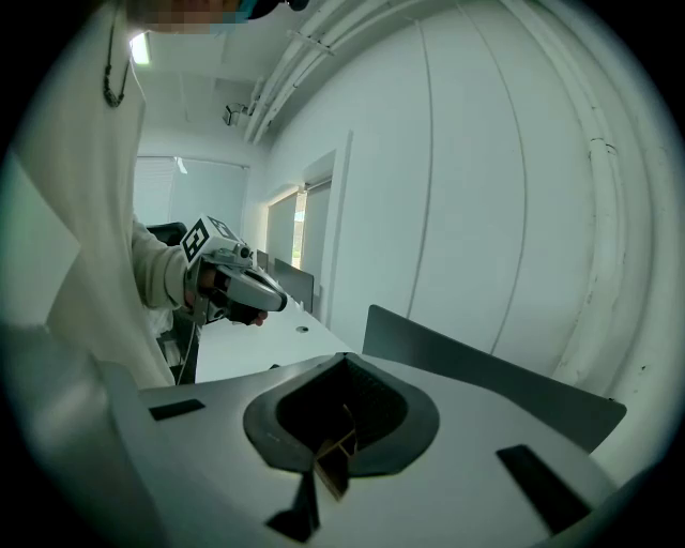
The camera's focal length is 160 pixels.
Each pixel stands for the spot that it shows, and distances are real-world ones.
Euclidean distance point (407, 168) to point (396, 224):
22.7 cm
point (436, 273) camera range:
48.7 cm
point (396, 224) camera distance:
59.3 cm
